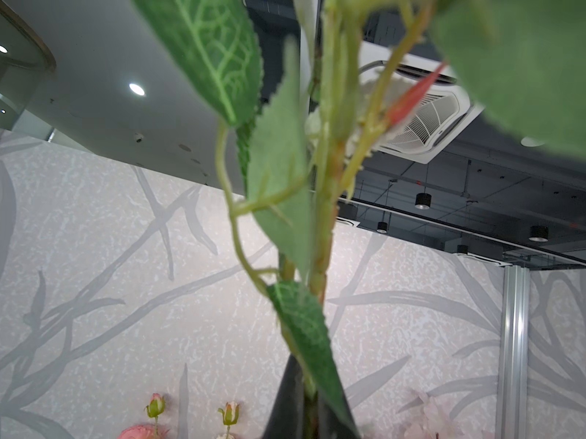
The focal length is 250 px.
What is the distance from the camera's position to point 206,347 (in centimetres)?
51.8

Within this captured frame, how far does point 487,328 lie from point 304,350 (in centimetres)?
64.1

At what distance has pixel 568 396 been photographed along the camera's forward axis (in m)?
0.393

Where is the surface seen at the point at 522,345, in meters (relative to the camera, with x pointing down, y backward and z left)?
(0.243, -0.477, -0.473)

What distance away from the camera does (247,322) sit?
0.526 meters

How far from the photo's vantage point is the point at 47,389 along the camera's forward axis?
50.4 centimetres

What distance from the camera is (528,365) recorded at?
18.41 inches

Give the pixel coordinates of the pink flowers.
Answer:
(322, 213)

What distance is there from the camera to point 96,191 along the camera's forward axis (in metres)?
0.580

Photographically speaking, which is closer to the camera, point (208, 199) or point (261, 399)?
point (261, 399)

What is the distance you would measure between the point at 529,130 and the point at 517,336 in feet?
2.105

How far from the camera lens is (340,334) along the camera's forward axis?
0.519 metres

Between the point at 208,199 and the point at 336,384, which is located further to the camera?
the point at 208,199

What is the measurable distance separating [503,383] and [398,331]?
8.84 inches

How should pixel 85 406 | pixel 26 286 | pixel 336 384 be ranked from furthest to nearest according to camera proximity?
pixel 26 286
pixel 85 406
pixel 336 384

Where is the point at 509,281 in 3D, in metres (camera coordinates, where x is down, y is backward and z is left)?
(0.129, -0.519, -0.483)

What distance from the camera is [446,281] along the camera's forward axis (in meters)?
0.536

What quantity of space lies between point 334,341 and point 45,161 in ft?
2.438
